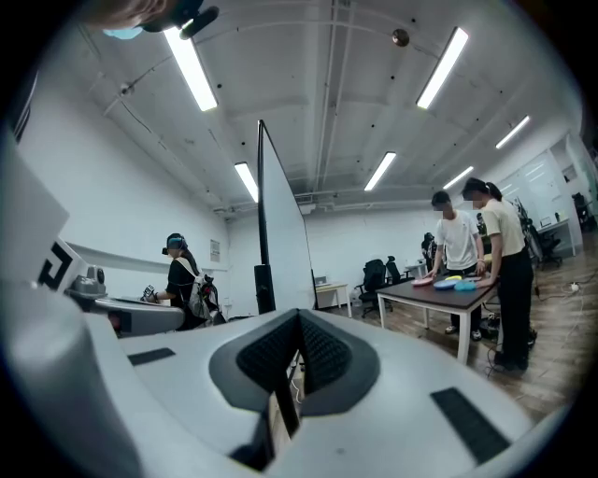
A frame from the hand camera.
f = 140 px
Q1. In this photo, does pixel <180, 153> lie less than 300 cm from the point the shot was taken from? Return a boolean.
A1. True

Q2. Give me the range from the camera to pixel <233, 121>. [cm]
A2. About 164 cm

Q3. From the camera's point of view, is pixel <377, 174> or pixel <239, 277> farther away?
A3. Pixel <239, 277>

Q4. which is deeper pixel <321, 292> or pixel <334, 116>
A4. Pixel <321, 292>

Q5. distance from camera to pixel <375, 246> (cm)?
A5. About 382 cm

